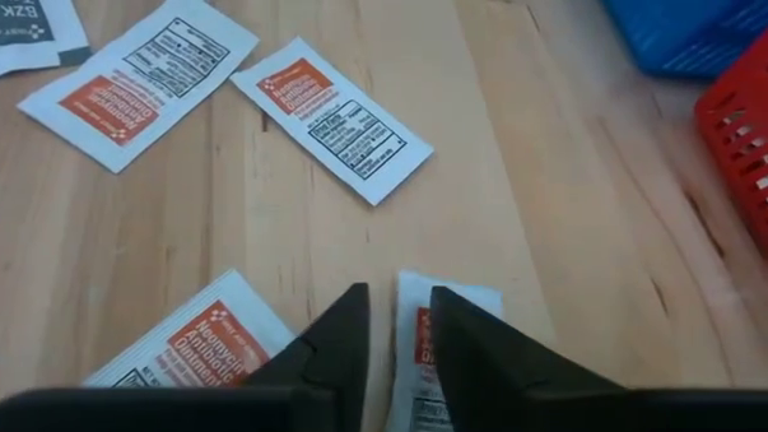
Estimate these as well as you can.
Prompt: The white packet at pixel (353, 135): lateral and vertical shift needed to align the TCP?
A. left 0.01 meters, up 0.04 meters
B. left 0.01 meters, down 0.04 meters
Response: A.

Prompt: The blue bin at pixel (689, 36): lateral and vertical shift needed to align the TCP?
A. right 0.12 meters, up 0.07 meters
B. right 0.12 meters, down 0.07 meters
C. left 0.12 meters, up 0.07 meters
D. left 0.12 meters, down 0.07 meters
Response: A.

Prompt: If the end effector travels 0.08 meters straight along where it's pointed, does it stop short of the white packet at pixel (353, 135)?
A. No
B. Yes
Response: A.

Prompt: Along the tool's pointing axis, how far past the tip is the blue bin?
A. 0.09 meters
B. 0.05 meters
Response: A.

